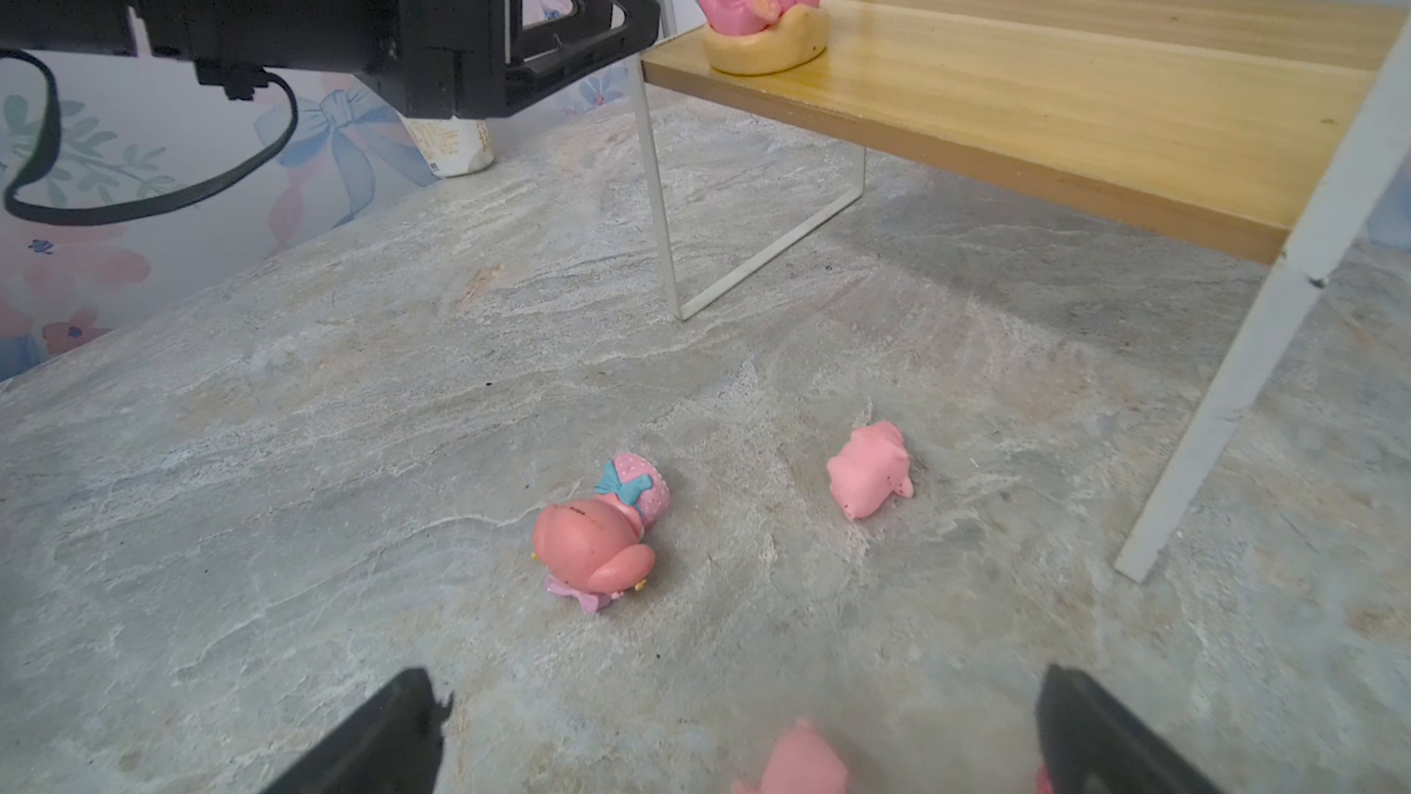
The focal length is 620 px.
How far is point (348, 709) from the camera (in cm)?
25.8
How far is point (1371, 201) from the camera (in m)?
0.146
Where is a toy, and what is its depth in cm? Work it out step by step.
Position in the image: (871, 470)
Endpoints: (830, 484), (909, 456)
Span in pixels = √((909 - 830)² + (484 - 456)²) = 84 px
Real span ≈ 3.9 cm
Distance from the camera = focal length · real span / span in pixels = 620 · 3.9 / 84 = 28.8 cm
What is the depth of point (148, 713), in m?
0.265
